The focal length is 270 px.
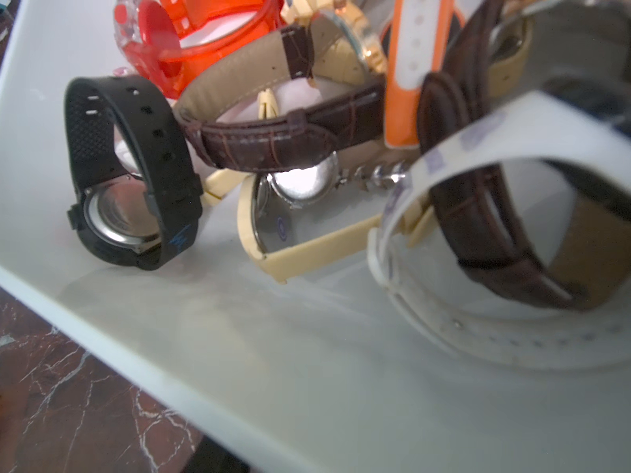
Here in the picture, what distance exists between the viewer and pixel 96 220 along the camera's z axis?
0.110 m

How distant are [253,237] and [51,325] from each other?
189 millimetres

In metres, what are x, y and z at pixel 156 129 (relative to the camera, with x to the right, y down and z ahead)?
(-0.055, -0.035, 0.086)

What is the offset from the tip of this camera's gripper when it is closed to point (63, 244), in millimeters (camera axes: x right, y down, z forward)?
(-116, -45, 24)

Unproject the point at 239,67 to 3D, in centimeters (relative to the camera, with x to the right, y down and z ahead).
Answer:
(-3.1, -6.3, 10.3)

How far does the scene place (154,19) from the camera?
0.110 meters

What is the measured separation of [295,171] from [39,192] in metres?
0.131

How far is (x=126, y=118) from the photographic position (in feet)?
0.260

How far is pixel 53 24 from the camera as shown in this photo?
0.110m

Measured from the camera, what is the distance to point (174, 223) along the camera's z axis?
95 millimetres

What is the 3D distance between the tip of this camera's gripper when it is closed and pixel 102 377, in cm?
13.3

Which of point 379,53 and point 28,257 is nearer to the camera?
point 379,53

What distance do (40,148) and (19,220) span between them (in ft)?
0.113

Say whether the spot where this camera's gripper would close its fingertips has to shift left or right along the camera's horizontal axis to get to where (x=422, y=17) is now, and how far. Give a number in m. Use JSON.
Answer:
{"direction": "right", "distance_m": 0.037}

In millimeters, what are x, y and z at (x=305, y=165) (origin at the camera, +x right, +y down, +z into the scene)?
(-4, -22, 88)

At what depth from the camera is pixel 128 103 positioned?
0.081m

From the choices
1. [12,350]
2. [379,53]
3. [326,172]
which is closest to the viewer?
[379,53]

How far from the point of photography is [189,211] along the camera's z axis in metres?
0.100

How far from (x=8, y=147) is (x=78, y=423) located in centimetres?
15.2

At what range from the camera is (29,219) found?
11.4 centimetres

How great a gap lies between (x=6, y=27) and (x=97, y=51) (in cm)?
32.1

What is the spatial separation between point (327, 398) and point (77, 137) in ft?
0.440

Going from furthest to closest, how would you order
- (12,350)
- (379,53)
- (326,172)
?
(12,350)
(326,172)
(379,53)

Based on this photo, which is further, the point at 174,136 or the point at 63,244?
the point at 63,244

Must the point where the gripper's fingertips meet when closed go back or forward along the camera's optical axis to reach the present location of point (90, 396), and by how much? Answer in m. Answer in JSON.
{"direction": "forward", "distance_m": 0.054}

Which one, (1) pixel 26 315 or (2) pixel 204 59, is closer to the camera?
(2) pixel 204 59

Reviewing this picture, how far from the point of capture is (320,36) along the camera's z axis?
10.1cm
